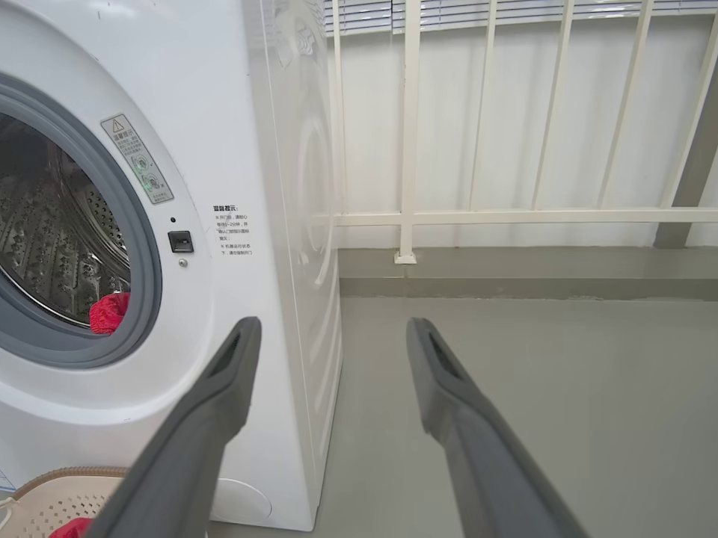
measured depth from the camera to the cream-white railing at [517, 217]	1.30 m
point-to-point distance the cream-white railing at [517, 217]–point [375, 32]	0.75 m
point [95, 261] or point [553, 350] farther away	Point [553, 350]
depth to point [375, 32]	1.20 m
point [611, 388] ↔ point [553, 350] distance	0.16 m
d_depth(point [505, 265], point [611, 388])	0.46 m
